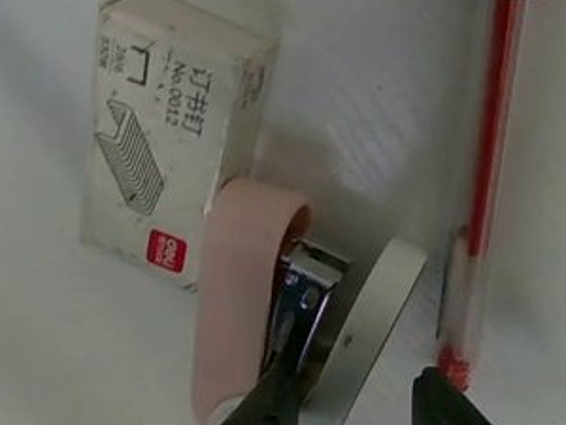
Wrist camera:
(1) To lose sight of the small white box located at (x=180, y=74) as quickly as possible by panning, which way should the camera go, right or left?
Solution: right
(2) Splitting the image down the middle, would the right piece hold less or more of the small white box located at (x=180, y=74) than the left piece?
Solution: less
